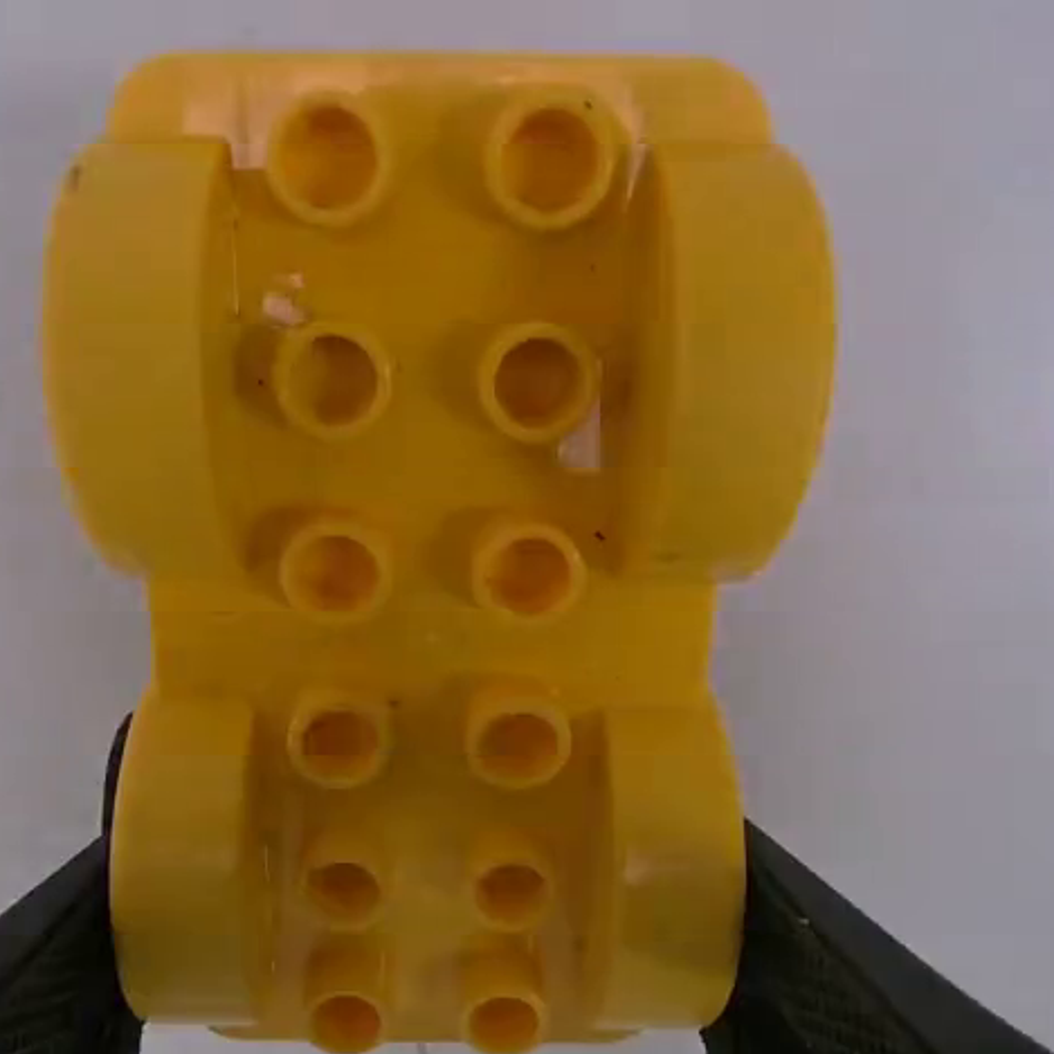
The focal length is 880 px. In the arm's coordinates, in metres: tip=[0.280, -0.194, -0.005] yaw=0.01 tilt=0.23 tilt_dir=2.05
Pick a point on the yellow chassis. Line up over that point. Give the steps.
Yellow chassis: at (430, 641)
Going straight down, the gripper lands at: (425, 866)
Error right in the image ≈ 0.001 m
Error up in the image ≈ 0.029 m
Image right, in the arm's axes = (cos(yaw), sin(yaw)) = (cos(0.01), sin(0.01)) = (1.000, 0.010)
Image up, in the arm's axes = (-sin(yaw), cos(yaw)) = (-0.010, 1.000)
Move = error right * image right + error up * image up = 0.001 * (1.000, 0.010) + 0.029 * (-0.010, 1.000) = (0.001, 0.029) m
Target = tip + move = (0.280, -0.194) + (0.001, 0.029) = (0.281, -0.165) m
Length of the move = sqrt(0.001^2 + 0.029^2) = 0.029 m
Lined up to begin with (within 0.02 m)? 0.029 >= 0.02, so no
